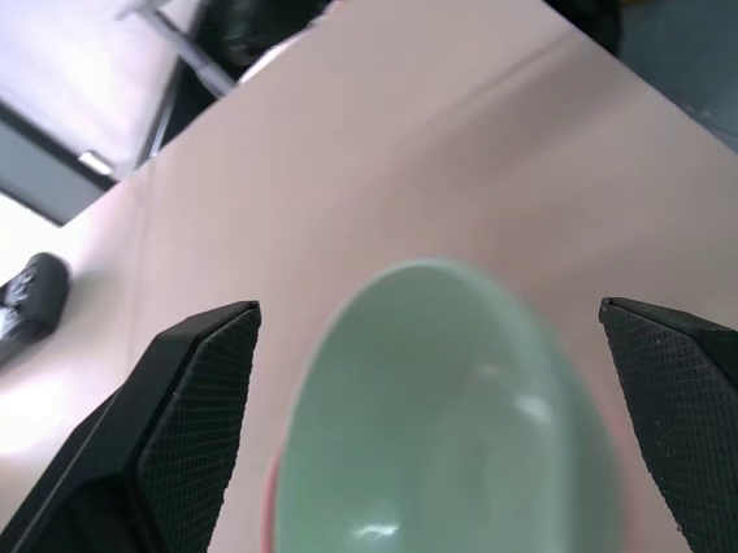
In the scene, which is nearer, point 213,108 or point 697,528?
point 697,528

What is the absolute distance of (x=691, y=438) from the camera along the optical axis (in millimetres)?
71

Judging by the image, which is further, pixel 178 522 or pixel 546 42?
pixel 546 42

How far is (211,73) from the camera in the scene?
94.5 cm

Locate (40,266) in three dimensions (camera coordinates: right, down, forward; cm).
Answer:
(-31.8, -0.9, 50.2)

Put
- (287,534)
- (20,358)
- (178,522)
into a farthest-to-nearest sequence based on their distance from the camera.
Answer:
(20,358), (287,534), (178,522)

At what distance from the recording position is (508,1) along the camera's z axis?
13.75 inches

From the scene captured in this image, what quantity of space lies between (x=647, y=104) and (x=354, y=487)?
221 millimetres

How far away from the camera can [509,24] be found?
0.335 m

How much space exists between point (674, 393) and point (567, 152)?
0.668 feet

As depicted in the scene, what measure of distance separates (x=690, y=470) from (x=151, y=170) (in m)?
0.605

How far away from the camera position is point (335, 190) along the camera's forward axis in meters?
0.350

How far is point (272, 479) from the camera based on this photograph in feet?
0.760

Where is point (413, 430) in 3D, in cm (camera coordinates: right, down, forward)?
(1.8, 6.0, 20.1)

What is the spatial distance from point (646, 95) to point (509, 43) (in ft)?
0.365

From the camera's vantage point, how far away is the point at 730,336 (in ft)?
0.238

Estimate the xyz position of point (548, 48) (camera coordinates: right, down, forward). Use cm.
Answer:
(10.8, -13.8, 30.2)

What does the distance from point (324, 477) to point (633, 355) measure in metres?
0.135

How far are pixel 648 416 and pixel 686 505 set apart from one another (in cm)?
1.5

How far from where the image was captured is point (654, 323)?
82 mm

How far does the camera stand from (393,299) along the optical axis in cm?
18.0

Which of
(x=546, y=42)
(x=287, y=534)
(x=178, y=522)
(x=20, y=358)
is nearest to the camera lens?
(x=178, y=522)

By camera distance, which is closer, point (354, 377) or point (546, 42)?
point (354, 377)
